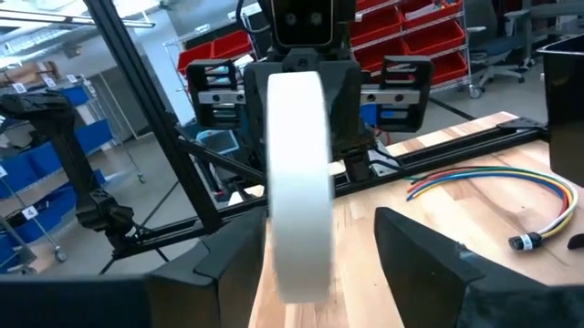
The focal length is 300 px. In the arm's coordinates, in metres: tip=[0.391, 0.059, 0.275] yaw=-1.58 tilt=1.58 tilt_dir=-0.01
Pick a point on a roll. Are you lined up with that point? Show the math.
Roll: pixel (297, 227)
Going straight down, the gripper lands at: (321, 215)
Gap right in the image ≈ -0.006 m
Gap up in the image ≈ -0.017 m
Image right, in the arm's axes = (cos(yaw), sin(yaw)) = (cos(-1.58), sin(-1.58)) = (-0.009, -1.000)
Image up, in the arm's axes = (-sin(yaw), cos(yaw)) = (1.000, -0.009)
Move = gap right × image right + gap up × image up = -0.006 × (-0.009, -1.000) + (-0.017) × (1.000, -0.009) = (-0.017, 0.006) m
Target = tip + move = (0.391, 0.059) + (-0.017, 0.006) = (0.374, 0.065) m
Distance to move = √((-0.017)² + 0.006²) = 0.018 m
Lined up (within 0.02 m)? 0.018 < 0.02, so yes
